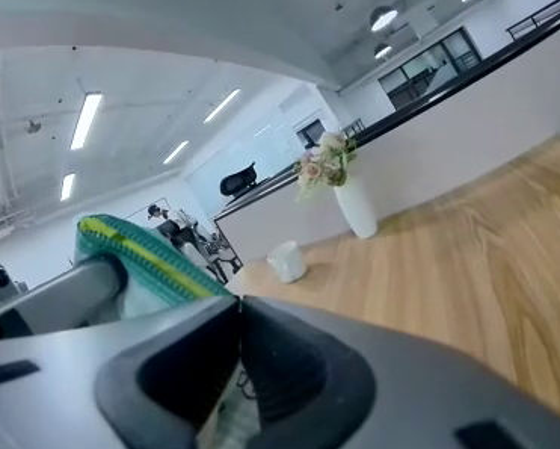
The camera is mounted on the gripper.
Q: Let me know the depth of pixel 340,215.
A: approximately 76 centimeters
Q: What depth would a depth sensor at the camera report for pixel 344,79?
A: approximately 498 centimeters
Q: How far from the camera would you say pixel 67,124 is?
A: approximately 241 centimeters
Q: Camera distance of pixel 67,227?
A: approximately 383 centimeters
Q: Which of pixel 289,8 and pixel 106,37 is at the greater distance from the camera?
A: pixel 289,8
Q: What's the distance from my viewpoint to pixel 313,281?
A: approximately 61 centimeters
